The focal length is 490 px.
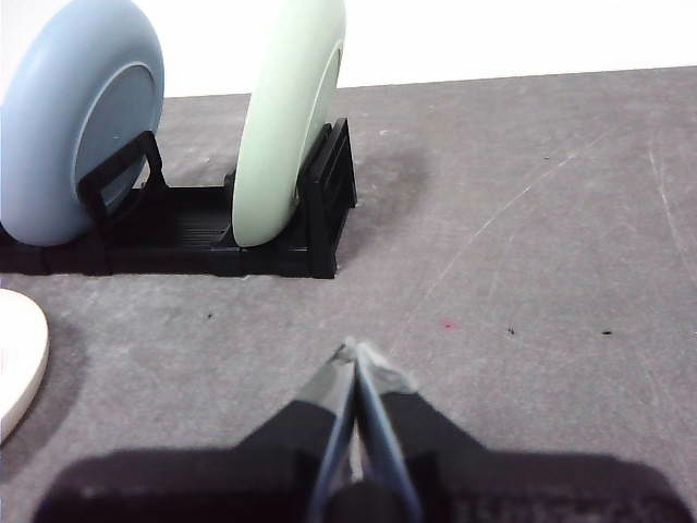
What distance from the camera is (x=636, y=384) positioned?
0.255 m

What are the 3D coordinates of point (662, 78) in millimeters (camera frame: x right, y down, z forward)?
(396, -235, 639)

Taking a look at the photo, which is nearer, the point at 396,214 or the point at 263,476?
the point at 263,476

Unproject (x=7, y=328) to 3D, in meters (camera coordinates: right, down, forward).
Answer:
(-0.223, 0.044, 0.313)

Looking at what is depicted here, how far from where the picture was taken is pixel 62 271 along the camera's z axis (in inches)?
15.59

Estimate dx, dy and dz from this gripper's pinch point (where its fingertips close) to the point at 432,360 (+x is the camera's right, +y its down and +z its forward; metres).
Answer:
(0.044, 0.032, 0.150)

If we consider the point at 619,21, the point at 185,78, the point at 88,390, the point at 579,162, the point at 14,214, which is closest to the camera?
the point at 88,390

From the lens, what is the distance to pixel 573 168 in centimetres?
45.9

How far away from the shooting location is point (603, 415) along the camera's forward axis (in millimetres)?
242

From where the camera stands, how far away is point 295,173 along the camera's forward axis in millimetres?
311

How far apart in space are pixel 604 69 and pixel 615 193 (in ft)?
1.260

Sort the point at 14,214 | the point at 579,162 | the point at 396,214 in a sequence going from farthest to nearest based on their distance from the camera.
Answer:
1. the point at 579,162
2. the point at 396,214
3. the point at 14,214

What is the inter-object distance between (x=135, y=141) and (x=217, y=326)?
192 millimetres

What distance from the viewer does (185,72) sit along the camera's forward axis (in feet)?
2.557

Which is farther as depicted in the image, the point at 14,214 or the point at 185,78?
the point at 185,78

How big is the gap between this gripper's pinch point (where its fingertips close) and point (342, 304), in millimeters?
199

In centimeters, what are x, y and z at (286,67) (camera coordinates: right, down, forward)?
(-3.8, -10.4, 26.6)

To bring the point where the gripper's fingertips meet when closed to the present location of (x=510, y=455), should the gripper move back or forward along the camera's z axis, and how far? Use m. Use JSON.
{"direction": "back", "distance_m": 0.076}

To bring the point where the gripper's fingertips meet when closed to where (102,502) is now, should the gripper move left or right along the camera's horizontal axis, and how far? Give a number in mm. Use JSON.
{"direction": "left", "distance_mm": 27}

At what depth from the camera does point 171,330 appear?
1.076ft

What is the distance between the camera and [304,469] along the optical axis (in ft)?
0.207

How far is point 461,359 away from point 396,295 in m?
0.070

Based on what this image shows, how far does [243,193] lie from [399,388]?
20.9 cm

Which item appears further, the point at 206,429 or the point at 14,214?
the point at 14,214

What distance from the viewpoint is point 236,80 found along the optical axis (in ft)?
2.539

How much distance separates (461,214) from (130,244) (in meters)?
0.274

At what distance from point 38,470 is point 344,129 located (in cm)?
30.5
